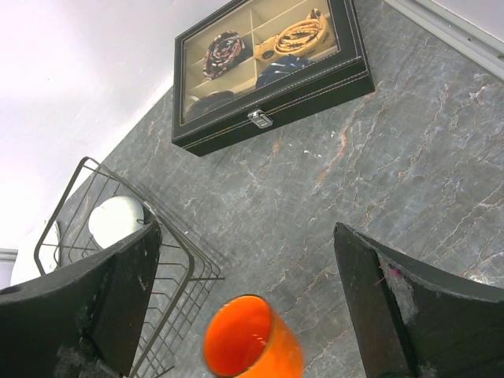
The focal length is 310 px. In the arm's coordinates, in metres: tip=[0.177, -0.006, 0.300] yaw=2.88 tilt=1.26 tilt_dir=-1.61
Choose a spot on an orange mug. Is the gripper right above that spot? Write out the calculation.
Orange mug: at (249, 342)
Going straight down, the gripper lands at: (381, 267)
Gap right in the picture ≈ -0.143 m
Gap up in the picture ≈ -0.085 m
Picture right, in the arm's axes = (cos(yaw), sin(yaw)) = (cos(2.88), sin(2.88)) = (-0.966, 0.259)
Picture up, in the arm's axes = (-sin(yaw), cos(yaw)) = (-0.259, -0.966)
Move = gap right × picture right + gap up × picture up = -0.143 × (-0.966, 0.259) + (-0.085) × (-0.259, -0.966) = (0.160, 0.045) m
New position = tip + move = (0.177, -0.006) + (0.160, 0.045) = (0.337, 0.039) m
Distance to move = √(0.160² + 0.045²) = 0.166 m
Lined up (within 0.02 m)? 0.166 ≥ 0.02, so no
